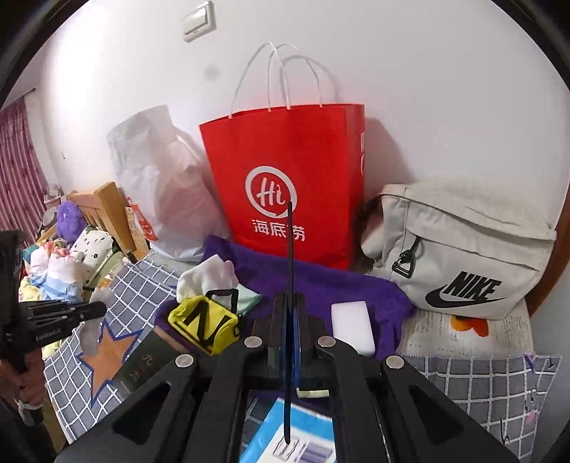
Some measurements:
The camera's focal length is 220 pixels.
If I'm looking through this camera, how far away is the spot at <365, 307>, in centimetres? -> Close to 28.4 centimetres.
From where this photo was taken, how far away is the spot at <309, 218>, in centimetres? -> The depth is 31.3 centimetres.
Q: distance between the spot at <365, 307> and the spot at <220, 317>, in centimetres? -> It's about 20.8 centimetres.
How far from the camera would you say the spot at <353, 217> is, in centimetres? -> Maybe 32.0 centimetres.
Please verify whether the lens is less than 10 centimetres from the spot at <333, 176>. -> no
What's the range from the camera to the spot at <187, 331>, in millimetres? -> 279 millimetres or so.
